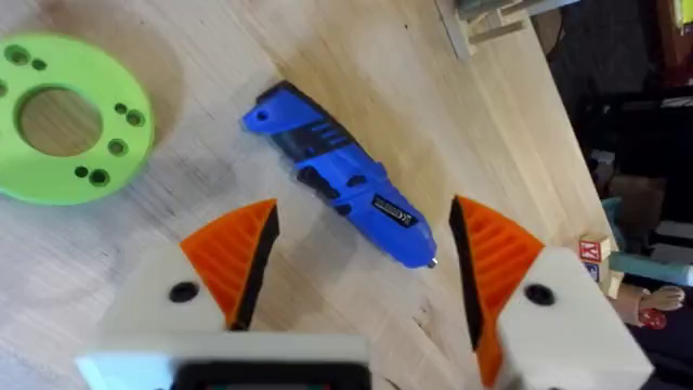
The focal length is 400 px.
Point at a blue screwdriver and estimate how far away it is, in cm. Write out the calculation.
Pixel: (341, 178)
Edge pixels: (326, 201), (370, 157)
Size in the image = √((370 − 326)² + (201 − 157)²) = 62 px
Real size ≈ 4.6 cm
Depth = focal length × real size / size in the image = 400 × 4.6 / 62 = 29.7 cm
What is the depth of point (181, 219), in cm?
25.9
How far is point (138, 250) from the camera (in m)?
0.25
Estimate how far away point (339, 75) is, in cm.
32.4
